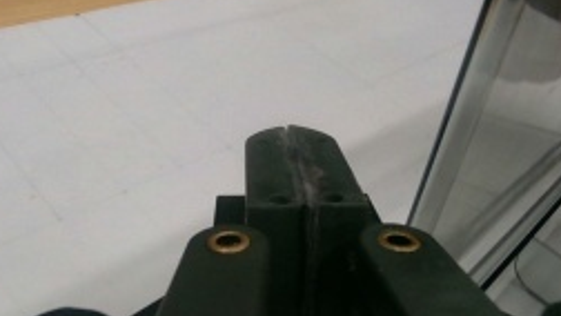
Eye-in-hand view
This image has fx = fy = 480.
Report the depth value at pixel x=152, y=152. (Unit: centimeters)

23.5 cm.

Which is farther from the spot the photo was taken from, pixel x=105, y=58 or pixel x=74, y=234?

Pixel x=105, y=58.

Distance of pixel x=368, y=292 from the lens, in centimeters?

7.4 cm.

Find the distance between pixel x=132, y=257 and the camera. (Unit: centimeters)

18.7 cm.

So which is further, pixel x=143, y=257 or pixel x=159, y=47?

Pixel x=159, y=47.

Estimate how far pixel x=368, y=292 lies from pixel x=159, y=47 in the physical scene. (Unit: centimeters)

26.6 cm.

